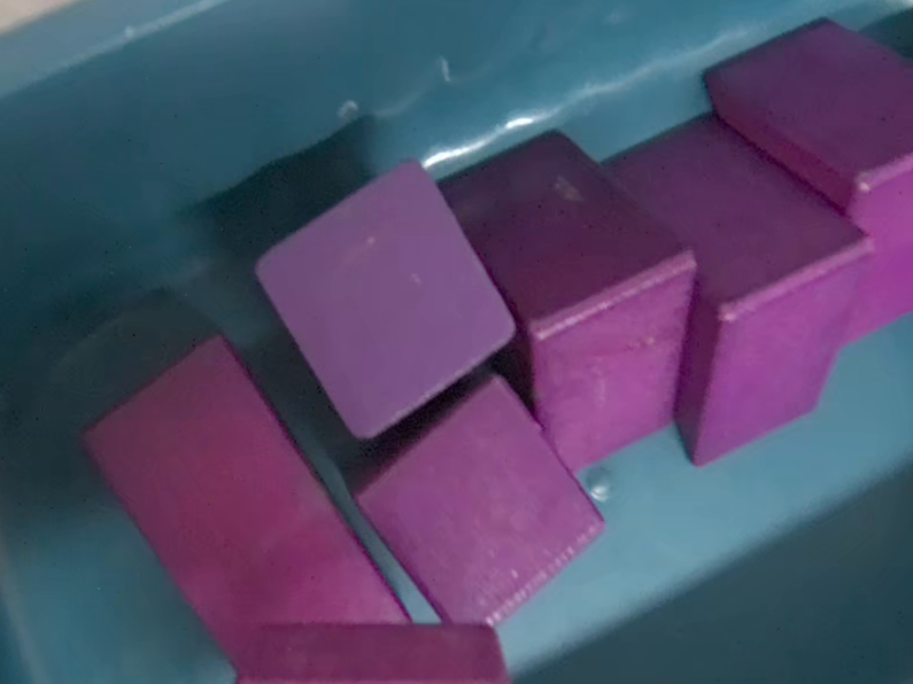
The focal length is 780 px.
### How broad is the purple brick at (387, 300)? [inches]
Approximately 1.1 inches

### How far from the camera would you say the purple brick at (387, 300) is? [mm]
Approximately 111 millimetres

